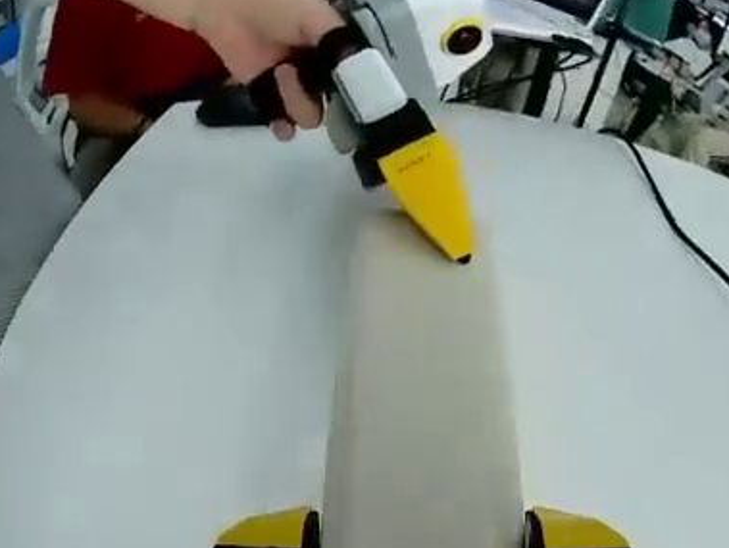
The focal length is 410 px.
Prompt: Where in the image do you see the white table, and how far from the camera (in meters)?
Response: (143, 366), 0.194 meters

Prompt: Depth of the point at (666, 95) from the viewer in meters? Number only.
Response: 1.765

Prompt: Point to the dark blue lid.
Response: Not found.

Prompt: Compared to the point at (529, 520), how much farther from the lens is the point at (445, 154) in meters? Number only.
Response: 0.065

